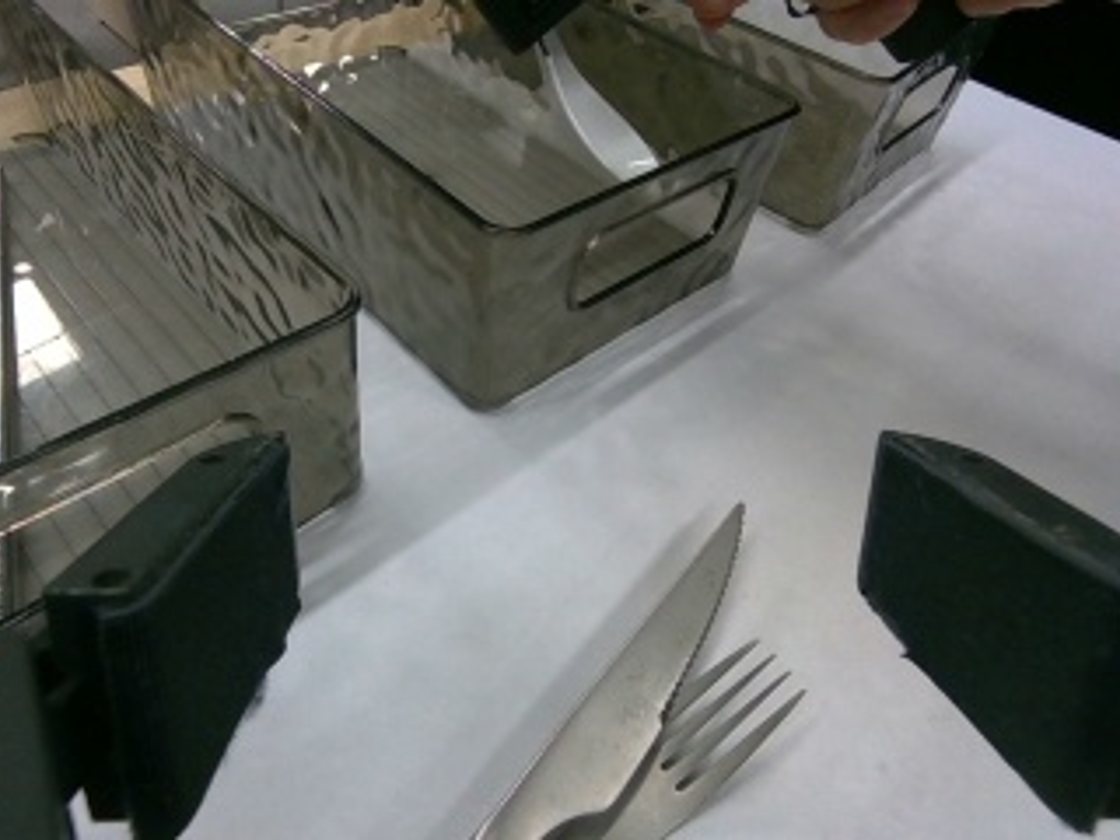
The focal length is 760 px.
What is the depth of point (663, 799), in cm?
18.7
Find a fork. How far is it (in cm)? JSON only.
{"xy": [684, 771], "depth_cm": 19.3}
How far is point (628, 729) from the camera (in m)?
0.189
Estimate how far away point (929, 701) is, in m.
0.212
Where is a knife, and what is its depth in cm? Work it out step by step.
Position in the image: (575, 778)
Edge pixels: (607, 672), (662, 715)
Apparent size = sqrt((662 - 607)**2 + (715 - 672)**2) = 70 px
Physical size ~ 1.7 cm
Depth = focal length * physical size / apparent size = 760 * 1.7 / 70 = 18.5 cm
